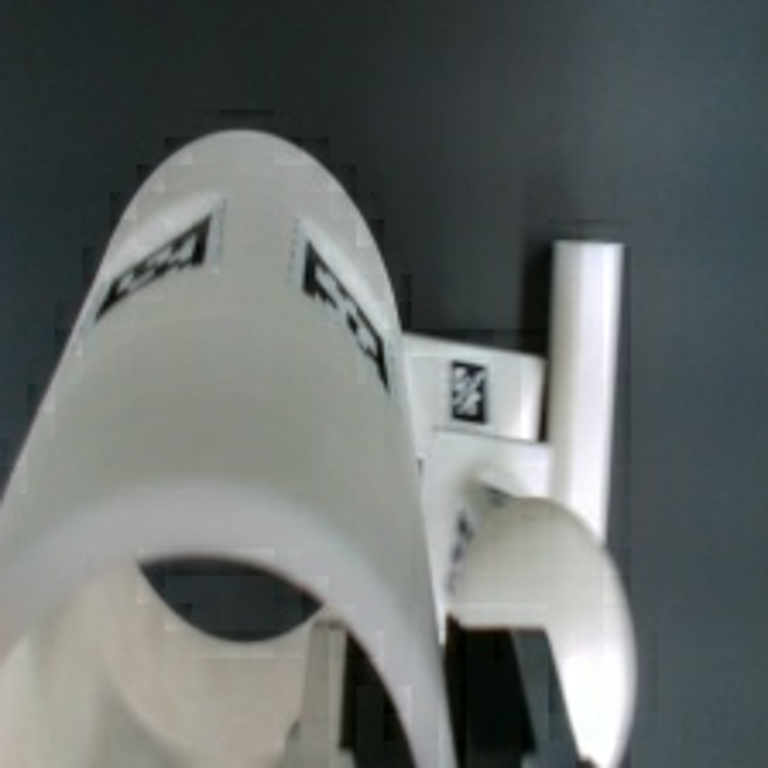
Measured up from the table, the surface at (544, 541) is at 0.13 meters.
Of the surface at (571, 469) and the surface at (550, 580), the surface at (550, 580) is higher.
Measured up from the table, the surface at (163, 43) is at 0.00 meters.
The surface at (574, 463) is 0.03 meters above the table.
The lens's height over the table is 0.29 meters.
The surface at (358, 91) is 0.00 meters above the table.
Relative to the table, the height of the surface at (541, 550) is 0.13 meters.
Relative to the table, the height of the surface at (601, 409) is 0.03 meters.
